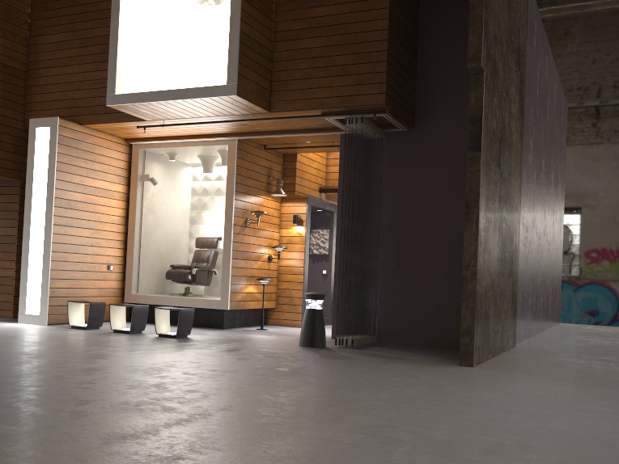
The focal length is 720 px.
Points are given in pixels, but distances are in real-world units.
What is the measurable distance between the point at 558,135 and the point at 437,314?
29.4 feet

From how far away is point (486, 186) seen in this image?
324 inches

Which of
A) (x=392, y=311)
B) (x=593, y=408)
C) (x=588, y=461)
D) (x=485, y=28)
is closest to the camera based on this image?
(x=588, y=461)

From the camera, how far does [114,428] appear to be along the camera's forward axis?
150 inches

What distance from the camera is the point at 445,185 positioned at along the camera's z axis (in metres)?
10.0

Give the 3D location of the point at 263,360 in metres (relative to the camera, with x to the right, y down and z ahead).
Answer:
(-0.48, 1.33, 7.39)

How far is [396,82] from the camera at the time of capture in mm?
9493

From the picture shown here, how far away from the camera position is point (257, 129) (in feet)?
35.4

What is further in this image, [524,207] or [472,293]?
[524,207]

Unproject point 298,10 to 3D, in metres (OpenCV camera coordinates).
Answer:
(-0.15, -2.92, 9.58)

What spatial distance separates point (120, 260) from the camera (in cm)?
1184

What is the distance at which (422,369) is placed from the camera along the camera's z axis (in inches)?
289

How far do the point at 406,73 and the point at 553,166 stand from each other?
7472 millimetres

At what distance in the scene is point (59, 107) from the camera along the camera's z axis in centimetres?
1111

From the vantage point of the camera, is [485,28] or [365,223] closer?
[485,28]

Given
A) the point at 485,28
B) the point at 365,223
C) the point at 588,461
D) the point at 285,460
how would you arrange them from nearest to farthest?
the point at 285,460 < the point at 588,461 < the point at 485,28 < the point at 365,223

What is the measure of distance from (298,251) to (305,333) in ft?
12.0

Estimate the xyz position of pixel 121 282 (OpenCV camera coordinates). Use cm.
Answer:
(-315, 85, 1187)

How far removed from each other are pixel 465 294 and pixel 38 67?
25.3ft

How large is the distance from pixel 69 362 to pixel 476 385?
3.65 m

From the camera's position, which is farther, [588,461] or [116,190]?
[116,190]

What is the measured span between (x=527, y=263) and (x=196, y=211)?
5.98 metres

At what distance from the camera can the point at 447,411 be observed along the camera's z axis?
16.3 feet
